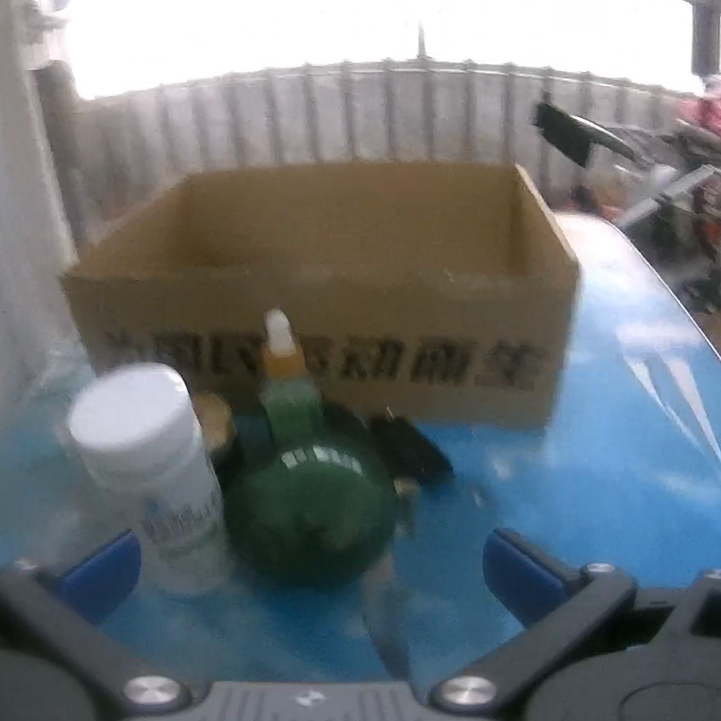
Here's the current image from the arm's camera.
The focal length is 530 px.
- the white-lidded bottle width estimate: 1.9 in.
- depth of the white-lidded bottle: 8.1 in.
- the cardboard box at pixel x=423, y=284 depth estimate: 11.3 in.
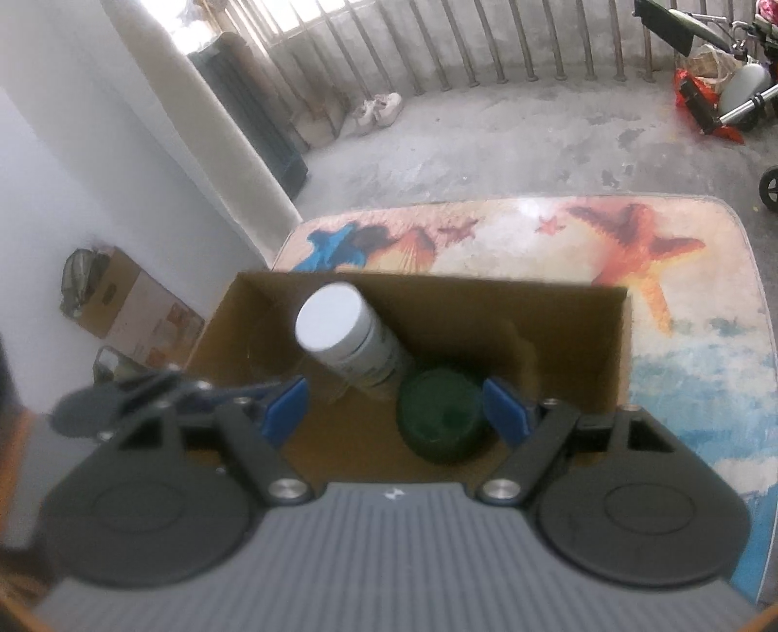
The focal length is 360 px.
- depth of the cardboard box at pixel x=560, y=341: 9.2 in.
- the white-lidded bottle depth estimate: 9.9 in.
